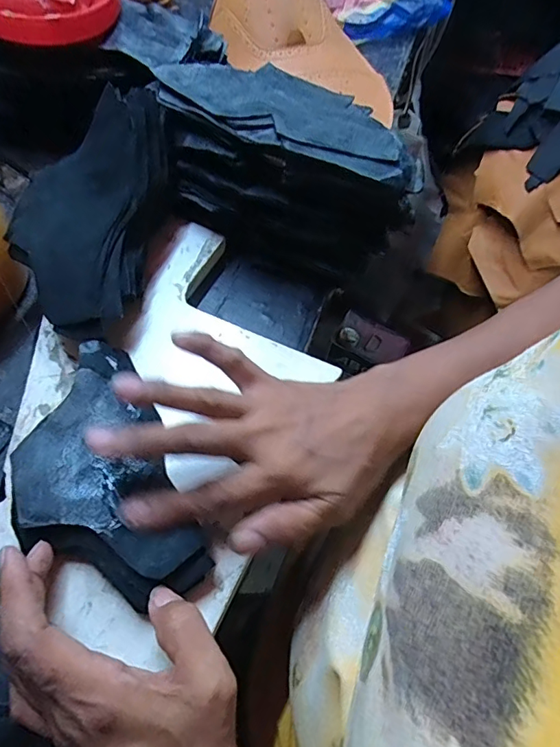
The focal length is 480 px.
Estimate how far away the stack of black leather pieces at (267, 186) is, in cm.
39.5
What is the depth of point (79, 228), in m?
0.323
